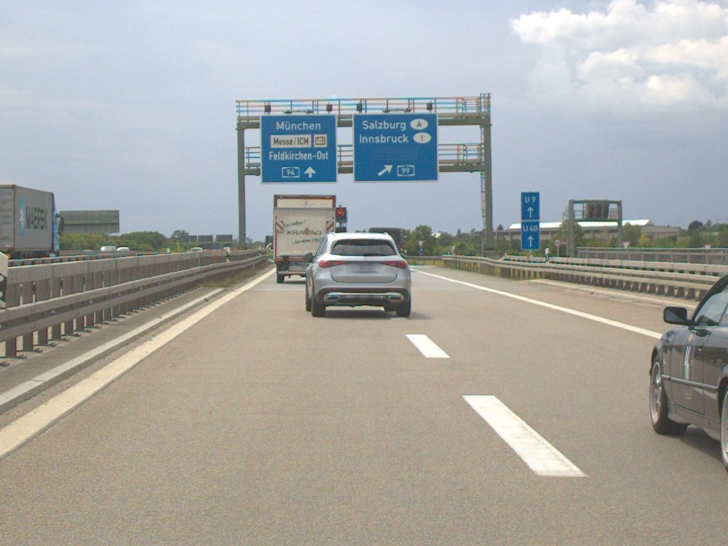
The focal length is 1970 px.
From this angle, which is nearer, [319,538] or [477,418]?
[319,538]

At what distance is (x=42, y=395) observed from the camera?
1773 cm

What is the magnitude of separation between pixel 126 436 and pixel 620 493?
443 cm

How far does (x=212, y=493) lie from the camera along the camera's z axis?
11342mm

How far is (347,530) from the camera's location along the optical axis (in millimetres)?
9943

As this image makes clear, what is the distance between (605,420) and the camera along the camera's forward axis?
15843mm

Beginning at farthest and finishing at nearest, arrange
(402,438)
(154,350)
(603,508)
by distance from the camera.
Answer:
(154,350), (402,438), (603,508)

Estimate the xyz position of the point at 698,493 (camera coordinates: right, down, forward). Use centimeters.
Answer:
(193, 127, 1142)

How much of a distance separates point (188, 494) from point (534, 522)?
2.19 m

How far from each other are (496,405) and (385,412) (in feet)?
4.16

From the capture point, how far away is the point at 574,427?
1540cm

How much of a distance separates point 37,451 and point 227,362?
9.27m

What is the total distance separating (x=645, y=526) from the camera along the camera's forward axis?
10301mm

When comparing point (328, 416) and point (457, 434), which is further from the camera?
point (328, 416)

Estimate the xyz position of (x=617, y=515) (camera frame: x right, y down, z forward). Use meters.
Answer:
(1.37, 1.30, 10.62)

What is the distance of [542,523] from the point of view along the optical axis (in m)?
10.2

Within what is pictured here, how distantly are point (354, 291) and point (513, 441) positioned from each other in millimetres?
22008

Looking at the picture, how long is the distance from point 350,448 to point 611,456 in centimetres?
180

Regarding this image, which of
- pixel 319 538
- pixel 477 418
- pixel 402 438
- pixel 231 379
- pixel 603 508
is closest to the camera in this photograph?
pixel 319 538

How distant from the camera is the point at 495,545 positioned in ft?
31.5

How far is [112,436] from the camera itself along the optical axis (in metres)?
14.5

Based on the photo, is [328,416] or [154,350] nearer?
[328,416]

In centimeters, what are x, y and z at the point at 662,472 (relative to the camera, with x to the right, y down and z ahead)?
(190, 125, 1254)
